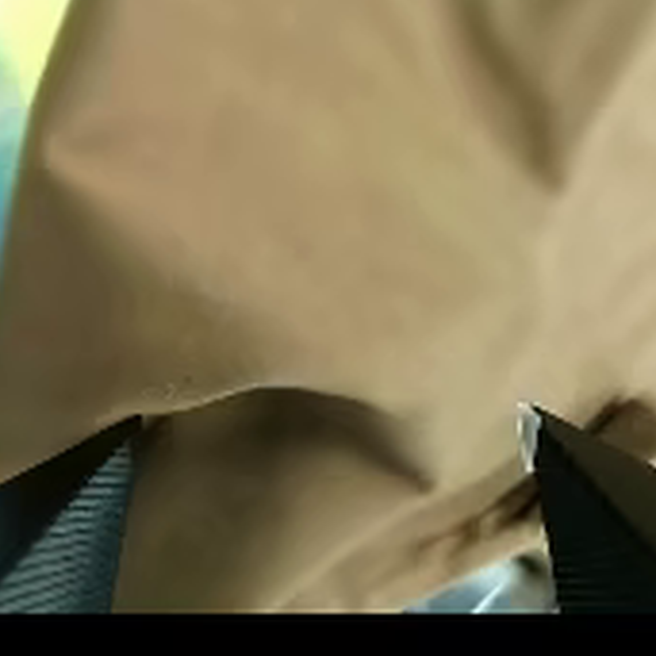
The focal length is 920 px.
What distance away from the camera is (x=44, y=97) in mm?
198

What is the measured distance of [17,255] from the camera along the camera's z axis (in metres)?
0.213

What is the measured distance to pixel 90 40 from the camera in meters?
0.199

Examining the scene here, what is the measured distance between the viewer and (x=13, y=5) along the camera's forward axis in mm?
186

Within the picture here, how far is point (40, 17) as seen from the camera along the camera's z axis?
0.190 metres

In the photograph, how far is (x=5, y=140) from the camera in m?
0.196

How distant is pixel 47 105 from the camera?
19.9 centimetres
